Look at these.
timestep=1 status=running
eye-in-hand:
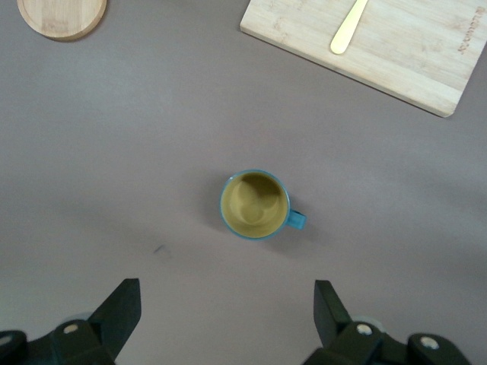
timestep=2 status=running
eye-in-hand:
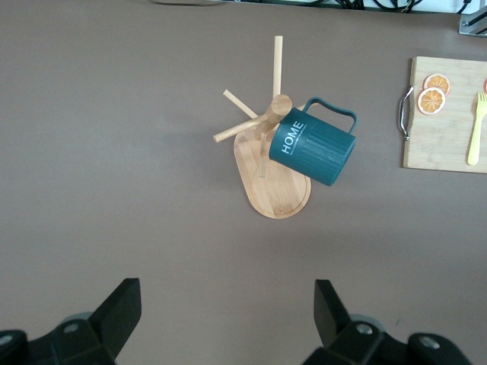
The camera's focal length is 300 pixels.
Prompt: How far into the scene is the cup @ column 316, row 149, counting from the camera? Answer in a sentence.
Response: It's roughly 14.7 inches from the lens.

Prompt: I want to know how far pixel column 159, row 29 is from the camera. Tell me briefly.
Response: Roughly 23.8 inches from the viewpoint.

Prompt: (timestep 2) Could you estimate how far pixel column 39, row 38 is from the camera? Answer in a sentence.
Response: Its depth is about 23.3 inches.

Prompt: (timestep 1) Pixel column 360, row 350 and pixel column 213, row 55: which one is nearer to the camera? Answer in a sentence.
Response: Pixel column 360, row 350 is closer to the camera.

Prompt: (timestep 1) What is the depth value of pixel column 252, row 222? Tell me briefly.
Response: About 16.3 inches.

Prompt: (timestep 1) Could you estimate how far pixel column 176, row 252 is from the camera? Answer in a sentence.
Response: It's 17.5 inches away.

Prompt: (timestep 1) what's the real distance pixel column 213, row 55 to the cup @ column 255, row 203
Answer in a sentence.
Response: They're about 9.2 inches apart.

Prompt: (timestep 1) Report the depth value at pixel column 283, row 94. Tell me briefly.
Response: About 17.2 inches from the camera.

